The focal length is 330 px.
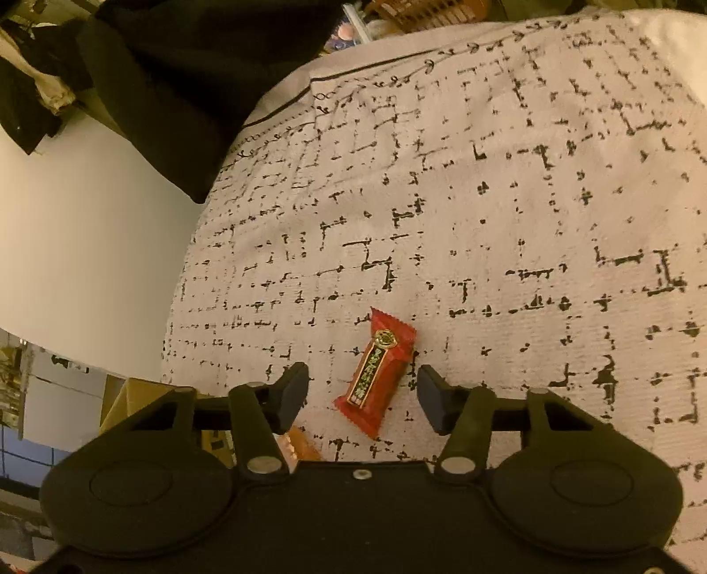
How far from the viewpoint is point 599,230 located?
0.442 ft

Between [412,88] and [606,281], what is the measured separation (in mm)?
238

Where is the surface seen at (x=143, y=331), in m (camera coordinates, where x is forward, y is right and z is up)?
(1.121, -0.892, -0.167)

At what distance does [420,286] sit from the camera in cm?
19.7

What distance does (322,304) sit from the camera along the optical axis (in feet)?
0.796

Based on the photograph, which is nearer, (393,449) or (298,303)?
(393,449)

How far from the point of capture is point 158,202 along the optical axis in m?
1.197

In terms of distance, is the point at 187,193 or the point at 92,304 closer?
the point at 187,193

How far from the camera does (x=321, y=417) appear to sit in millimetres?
214

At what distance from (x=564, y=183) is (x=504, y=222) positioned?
0.044m

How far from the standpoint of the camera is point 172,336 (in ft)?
1.235

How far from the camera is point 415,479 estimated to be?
5.3 cm

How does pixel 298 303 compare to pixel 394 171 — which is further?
pixel 298 303

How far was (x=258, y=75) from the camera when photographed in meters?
0.327

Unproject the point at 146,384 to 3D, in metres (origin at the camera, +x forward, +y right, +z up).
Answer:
(0.231, -0.185, -0.081)

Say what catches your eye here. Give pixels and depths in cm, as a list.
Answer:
- red glossy candy bar [378, 376]: 17.8 cm
- bed cover [509, 211]: 17.5 cm

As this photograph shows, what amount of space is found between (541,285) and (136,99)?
1.611ft

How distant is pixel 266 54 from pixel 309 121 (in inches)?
5.22
